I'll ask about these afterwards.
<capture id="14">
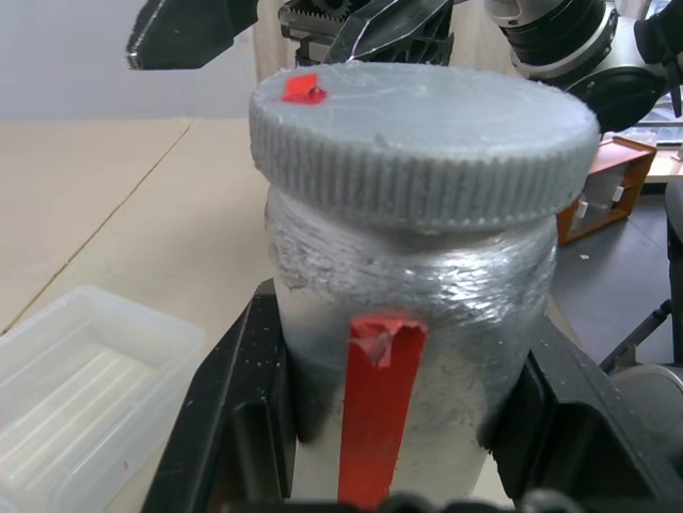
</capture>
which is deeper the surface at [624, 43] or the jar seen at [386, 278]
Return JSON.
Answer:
{"result": "surface at [624, 43]"}
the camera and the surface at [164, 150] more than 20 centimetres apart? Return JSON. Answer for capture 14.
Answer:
{"result": true}
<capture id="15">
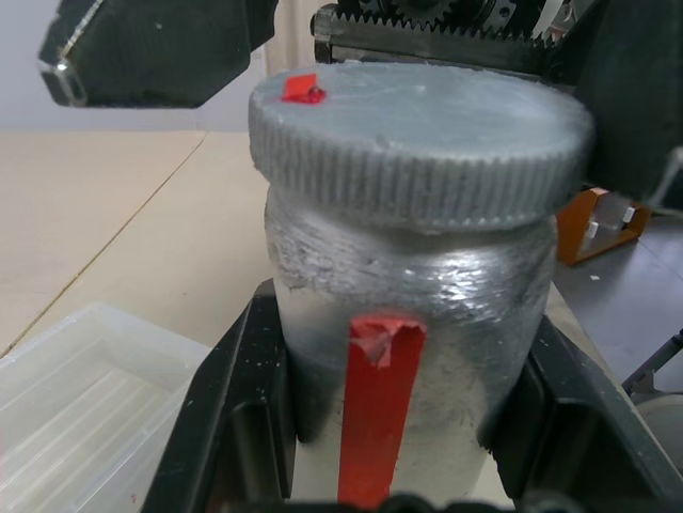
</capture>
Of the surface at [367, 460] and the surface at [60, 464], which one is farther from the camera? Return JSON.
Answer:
{"result": "surface at [60, 464]"}
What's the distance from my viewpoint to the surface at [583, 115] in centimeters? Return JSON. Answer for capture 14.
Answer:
{"result_cm": 6.0}
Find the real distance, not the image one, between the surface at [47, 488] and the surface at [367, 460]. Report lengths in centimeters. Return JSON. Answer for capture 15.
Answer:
{"result_cm": 21.3}
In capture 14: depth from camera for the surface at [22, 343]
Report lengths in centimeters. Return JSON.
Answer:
{"result_cm": 24.4}
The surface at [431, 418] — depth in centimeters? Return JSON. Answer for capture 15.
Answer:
{"result_cm": 6.3}
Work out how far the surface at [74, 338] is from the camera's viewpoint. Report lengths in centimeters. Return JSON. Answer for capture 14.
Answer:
{"result_cm": 26.7}
